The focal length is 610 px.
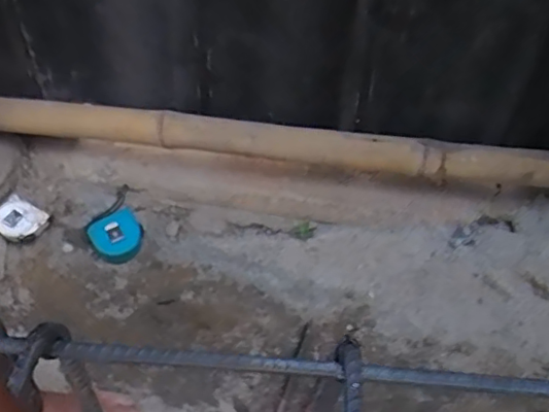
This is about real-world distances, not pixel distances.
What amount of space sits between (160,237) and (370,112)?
0.387 metres

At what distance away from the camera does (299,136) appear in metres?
0.956

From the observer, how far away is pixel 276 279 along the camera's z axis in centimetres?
95.2

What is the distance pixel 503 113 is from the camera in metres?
0.889

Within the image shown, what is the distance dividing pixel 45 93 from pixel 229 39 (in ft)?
1.106

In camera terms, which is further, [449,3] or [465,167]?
[465,167]

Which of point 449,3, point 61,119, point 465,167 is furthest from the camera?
point 61,119

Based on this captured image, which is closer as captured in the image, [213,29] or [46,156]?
[213,29]

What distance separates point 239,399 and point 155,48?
0.523m

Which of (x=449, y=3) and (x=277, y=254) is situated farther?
(x=277, y=254)

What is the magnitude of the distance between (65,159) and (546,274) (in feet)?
2.557

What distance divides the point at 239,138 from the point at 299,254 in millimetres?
209

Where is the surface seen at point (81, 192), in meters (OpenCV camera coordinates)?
(-0.319, -0.023, 1.017)

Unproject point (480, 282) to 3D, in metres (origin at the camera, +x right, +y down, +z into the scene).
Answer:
(0.307, 0.114, 0.911)

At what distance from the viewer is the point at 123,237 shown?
3.119 feet

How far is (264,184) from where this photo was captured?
1004 millimetres

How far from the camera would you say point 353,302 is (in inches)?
35.96

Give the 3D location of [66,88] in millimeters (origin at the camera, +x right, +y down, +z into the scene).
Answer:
(-339, -192, 999)

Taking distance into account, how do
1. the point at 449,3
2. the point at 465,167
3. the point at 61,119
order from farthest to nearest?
the point at 61,119 > the point at 465,167 > the point at 449,3

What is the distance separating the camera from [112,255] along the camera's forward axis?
0.956 m

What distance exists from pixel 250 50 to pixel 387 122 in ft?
0.759

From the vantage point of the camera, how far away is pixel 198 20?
0.850 m

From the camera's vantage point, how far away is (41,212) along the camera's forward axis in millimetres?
973
